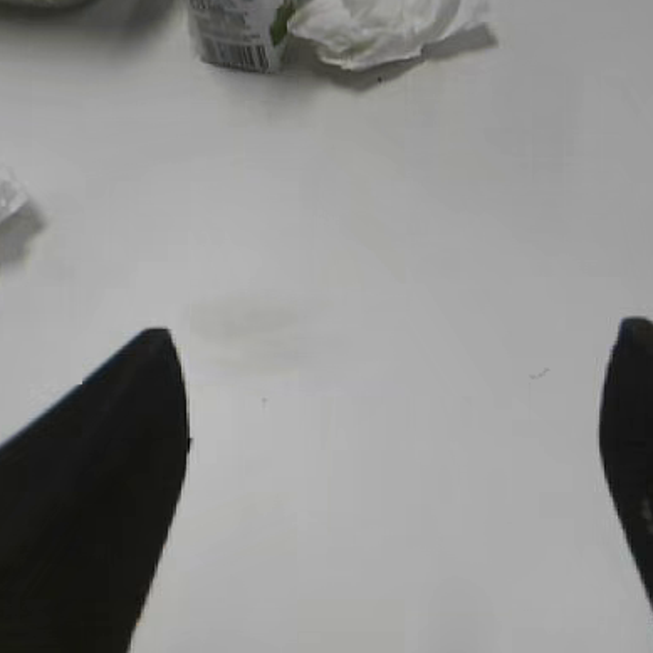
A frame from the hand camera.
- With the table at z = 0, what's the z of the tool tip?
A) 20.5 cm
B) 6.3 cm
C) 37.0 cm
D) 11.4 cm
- A
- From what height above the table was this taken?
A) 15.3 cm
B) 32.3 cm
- B
